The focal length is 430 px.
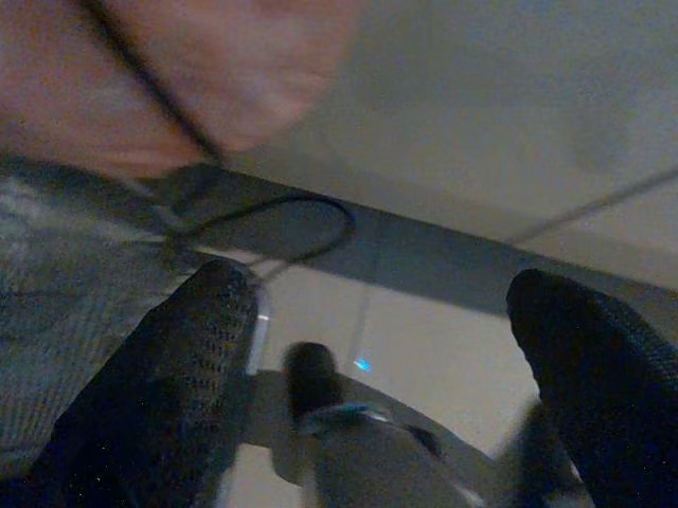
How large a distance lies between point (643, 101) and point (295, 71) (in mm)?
208

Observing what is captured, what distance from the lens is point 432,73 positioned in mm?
256

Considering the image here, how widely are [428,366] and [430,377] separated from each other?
0.015m

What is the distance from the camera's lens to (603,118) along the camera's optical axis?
262 mm

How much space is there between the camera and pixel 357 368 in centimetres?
59.7

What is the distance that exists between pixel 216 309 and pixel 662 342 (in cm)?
7.7

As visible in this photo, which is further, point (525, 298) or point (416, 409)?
point (416, 409)

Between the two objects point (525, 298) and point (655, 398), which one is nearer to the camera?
point (655, 398)

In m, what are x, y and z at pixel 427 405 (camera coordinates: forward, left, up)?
(0.599, -0.117, -0.206)

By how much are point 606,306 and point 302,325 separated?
54.2 centimetres

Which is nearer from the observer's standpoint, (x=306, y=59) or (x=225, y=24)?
(x=225, y=24)

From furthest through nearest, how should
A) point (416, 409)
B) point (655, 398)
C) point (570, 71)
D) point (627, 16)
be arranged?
point (416, 409)
point (570, 71)
point (627, 16)
point (655, 398)

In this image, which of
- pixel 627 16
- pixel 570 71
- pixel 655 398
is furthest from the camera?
pixel 570 71

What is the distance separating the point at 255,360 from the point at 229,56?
0.503 m

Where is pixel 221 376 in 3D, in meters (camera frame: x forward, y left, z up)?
(0.084, 0.024, -0.023)

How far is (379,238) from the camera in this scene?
0.624m

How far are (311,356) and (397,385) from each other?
0.416ft

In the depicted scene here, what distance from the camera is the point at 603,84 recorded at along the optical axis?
23.5 cm

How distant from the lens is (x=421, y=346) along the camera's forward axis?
2.003 feet

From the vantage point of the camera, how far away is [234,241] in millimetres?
602

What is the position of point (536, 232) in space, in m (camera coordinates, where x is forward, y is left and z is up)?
(0.485, -0.218, 0.029)

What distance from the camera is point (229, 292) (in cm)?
9.1

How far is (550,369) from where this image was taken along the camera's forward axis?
8.4cm
